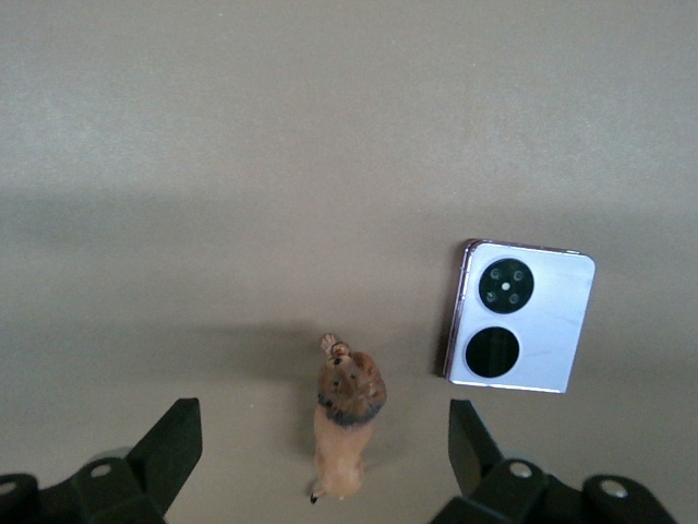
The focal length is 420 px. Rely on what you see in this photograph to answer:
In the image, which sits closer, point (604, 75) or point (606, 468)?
point (604, 75)

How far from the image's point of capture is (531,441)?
0.898 ft

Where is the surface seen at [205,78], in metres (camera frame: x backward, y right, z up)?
(-0.221, -0.077, 0.099)

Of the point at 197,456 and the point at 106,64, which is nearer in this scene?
the point at 197,456

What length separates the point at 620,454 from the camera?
0.28 m

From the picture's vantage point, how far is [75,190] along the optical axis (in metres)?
0.23

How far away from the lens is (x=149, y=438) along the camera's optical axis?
12.2 centimetres

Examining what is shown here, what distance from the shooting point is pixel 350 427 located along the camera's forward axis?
186 mm

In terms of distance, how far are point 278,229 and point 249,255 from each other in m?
0.02

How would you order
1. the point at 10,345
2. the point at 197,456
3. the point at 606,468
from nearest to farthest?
1. the point at 197,456
2. the point at 10,345
3. the point at 606,468

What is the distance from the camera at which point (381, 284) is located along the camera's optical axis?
248 mm

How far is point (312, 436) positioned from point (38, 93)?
24.6 cm

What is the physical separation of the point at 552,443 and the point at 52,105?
1.168ft

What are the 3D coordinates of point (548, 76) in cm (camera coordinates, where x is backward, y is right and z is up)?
(-22.9, 10.7, 10.4)

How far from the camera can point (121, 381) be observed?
253 mm

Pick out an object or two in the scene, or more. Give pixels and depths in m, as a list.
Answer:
- phone [521,318]: 0.238 m
- lion statue [347,420]: 0.183 m

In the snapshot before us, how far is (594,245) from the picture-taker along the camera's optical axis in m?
0.25

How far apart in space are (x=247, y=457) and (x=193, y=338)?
0.09 metres
